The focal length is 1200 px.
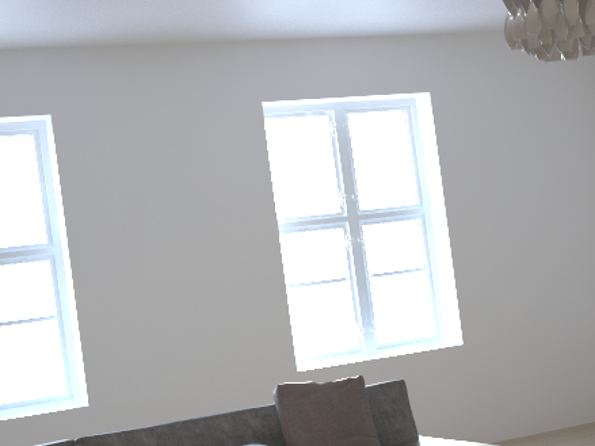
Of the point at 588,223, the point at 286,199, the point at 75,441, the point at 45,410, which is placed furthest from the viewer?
the point at 588,223

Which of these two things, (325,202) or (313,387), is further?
(325,202)

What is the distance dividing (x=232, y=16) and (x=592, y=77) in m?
2.99

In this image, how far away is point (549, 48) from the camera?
3.14m

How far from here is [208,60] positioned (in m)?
7.54

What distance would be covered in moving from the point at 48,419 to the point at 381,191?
268 cm

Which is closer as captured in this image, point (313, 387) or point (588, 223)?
point (313, 387)

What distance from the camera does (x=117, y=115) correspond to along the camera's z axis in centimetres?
730

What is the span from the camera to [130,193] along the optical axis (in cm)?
728

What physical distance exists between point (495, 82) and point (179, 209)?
7.99 feet

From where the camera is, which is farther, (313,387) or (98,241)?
(98,241)

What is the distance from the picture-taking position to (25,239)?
23.9 feet

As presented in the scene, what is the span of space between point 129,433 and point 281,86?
335 centimetres

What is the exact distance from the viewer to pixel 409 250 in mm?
8196

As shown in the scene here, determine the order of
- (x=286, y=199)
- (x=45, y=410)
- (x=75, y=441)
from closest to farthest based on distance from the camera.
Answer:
(x=75, y=441) → (x=45, y=410) → (x=286, y=199)

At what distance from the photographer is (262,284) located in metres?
7.52

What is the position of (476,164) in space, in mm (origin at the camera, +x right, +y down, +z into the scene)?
(1221, -398, 8157)

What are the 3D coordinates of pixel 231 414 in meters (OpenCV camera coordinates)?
(-0.28, 0.80, 5.04)

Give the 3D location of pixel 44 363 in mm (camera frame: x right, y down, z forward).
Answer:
(-1501, 840, 7248)

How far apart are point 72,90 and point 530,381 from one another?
3.59 metres

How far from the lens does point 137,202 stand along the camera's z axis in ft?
23.9

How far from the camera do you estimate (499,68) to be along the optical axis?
8.30m

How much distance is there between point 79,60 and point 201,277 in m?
1.47
